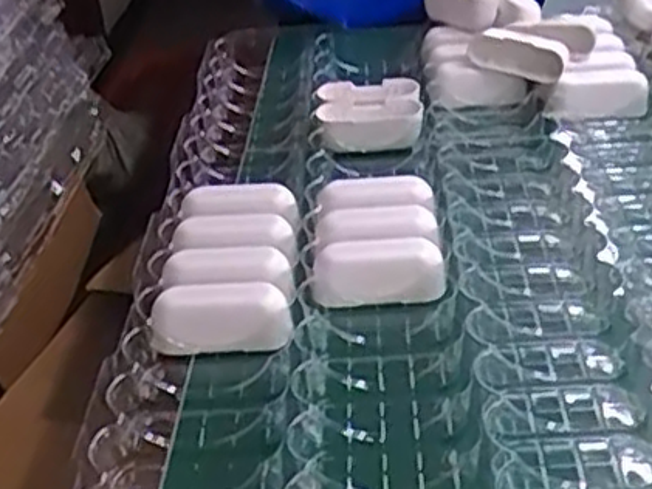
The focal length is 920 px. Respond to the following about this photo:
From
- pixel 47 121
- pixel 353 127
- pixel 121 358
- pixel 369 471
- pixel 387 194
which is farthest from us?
pixel 47 121

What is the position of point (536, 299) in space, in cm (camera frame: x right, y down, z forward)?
(10.2, 2.7, 44.6)

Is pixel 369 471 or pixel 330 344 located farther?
pixel 330 344

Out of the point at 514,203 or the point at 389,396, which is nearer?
the point at 389,396

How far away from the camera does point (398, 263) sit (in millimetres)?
444

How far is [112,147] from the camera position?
64.44 inches

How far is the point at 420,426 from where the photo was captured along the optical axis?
386mm

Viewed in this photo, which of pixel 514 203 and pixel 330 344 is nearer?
pixel 330 344

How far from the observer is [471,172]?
0.546m

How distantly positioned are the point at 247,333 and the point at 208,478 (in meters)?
0.077

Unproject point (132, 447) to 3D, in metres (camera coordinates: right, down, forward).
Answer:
(-0.078, 0.083, 0.377)

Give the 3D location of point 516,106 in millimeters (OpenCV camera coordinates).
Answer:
(128, -93, 620)

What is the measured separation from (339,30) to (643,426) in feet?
1.412

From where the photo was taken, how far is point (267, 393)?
1.343 ft

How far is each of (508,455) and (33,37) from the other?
37.16 inches

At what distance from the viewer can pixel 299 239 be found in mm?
475

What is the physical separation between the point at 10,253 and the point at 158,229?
22.83 inches

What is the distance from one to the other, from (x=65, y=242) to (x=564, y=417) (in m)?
1.116

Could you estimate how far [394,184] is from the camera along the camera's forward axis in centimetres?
49.9

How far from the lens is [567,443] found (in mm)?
368

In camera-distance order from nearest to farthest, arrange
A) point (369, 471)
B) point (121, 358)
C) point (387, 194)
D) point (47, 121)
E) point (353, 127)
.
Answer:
point (369, 471) < point (121, 358) < point (387, 194) < point (353, 127) < point (47, 121)

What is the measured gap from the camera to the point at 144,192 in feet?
5.413

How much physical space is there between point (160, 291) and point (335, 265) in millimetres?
85
